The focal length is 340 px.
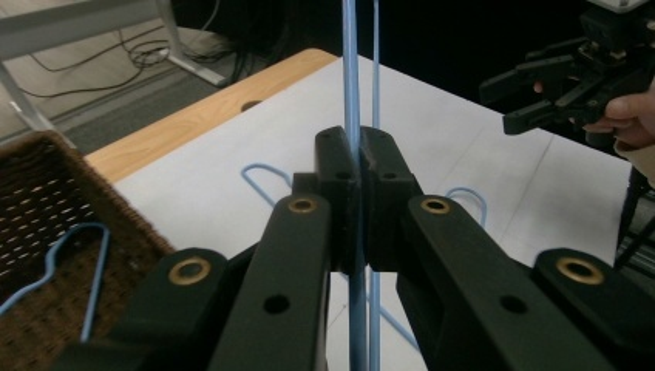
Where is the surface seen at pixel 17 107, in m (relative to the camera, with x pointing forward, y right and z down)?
(1.452, -1.350, -0.341)

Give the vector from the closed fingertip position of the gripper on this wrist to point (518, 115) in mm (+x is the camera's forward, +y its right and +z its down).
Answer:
(206, 175, -62)

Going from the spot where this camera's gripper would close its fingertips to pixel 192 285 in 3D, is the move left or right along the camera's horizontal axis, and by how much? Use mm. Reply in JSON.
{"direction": "left", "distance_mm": 29}

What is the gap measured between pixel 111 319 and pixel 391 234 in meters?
0.30

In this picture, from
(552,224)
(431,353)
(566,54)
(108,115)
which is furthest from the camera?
(108,115)

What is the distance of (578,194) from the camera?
0.44 metres

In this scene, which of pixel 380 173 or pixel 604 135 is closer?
pixel 380 173

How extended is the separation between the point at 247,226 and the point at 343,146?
0.28 meters

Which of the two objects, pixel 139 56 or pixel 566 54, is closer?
pixel 566 54

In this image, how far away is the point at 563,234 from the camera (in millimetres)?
390

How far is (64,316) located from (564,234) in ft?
1.69

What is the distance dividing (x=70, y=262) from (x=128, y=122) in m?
1.40

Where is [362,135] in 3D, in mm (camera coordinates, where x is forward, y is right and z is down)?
(115, 12, -17)

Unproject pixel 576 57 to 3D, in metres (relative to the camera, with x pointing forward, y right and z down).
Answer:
(0.322, 0.242, -0.124)

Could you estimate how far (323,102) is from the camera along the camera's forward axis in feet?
1.79

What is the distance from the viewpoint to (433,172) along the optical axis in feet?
1.47

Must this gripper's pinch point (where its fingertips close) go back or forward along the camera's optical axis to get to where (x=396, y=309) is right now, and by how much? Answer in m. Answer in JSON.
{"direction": "forward", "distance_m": 0.206}

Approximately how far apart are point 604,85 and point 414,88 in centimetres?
32.5

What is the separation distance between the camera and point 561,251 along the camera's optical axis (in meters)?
0.07

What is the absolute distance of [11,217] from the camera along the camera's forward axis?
280 mm

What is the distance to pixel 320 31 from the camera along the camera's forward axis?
4.972 feet

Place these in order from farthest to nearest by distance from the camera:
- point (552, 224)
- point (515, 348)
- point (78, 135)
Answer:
point (78, 135) > point (552, 224) > point (515, 348)

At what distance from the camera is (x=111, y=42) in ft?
6.61

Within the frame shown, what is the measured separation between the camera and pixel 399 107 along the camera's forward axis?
0.55 meters

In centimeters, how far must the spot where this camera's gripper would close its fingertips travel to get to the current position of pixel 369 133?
1.8

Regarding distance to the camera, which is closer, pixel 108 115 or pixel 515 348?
pixel 515 348

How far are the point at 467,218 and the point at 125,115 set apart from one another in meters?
1.79
